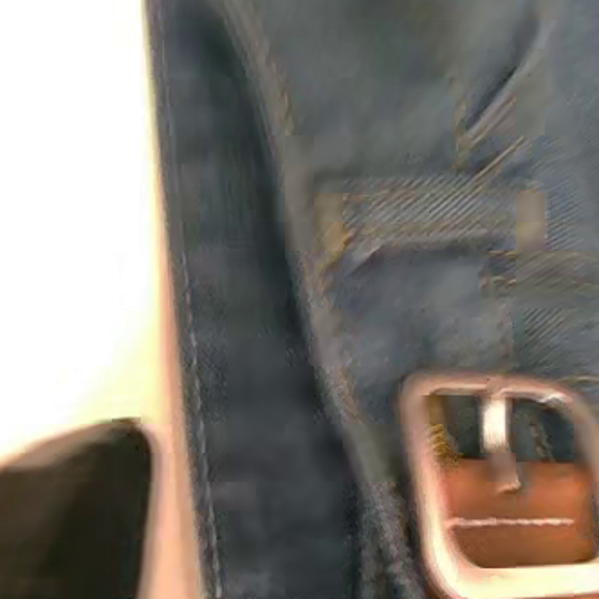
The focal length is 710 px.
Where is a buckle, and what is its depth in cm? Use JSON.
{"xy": [464, 583], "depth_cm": 10.3}
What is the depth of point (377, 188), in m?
0.142
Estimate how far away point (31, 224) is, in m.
0.130
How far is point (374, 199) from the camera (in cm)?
14.1
